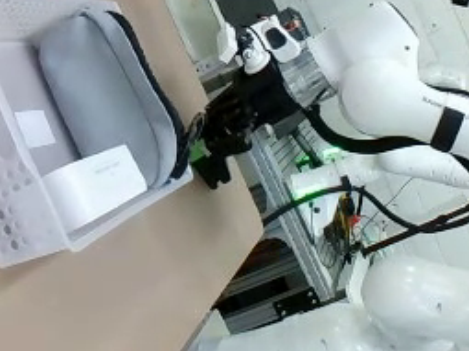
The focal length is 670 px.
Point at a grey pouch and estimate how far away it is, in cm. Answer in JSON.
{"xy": [109, 98], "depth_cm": 64.0}
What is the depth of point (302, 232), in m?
2.227
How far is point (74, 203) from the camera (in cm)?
49.0
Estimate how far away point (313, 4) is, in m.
3.398
